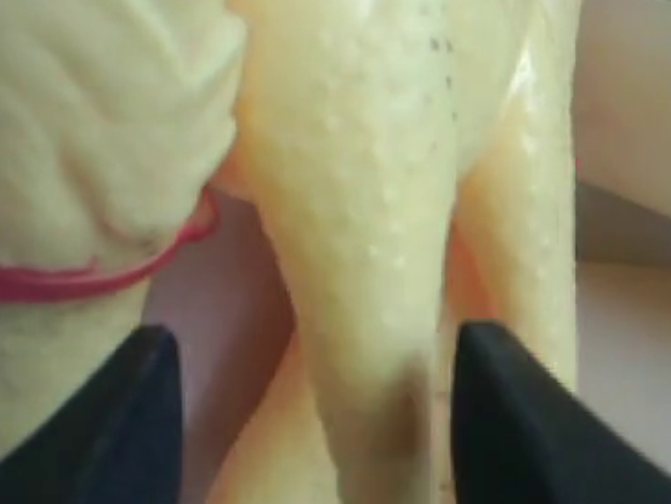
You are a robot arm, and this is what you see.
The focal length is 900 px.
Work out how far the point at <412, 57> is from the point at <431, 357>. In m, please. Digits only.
0.043
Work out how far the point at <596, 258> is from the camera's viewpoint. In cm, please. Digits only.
29.1
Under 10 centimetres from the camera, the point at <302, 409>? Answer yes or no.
No
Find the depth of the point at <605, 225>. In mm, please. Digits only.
283
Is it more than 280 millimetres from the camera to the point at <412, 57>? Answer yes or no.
No
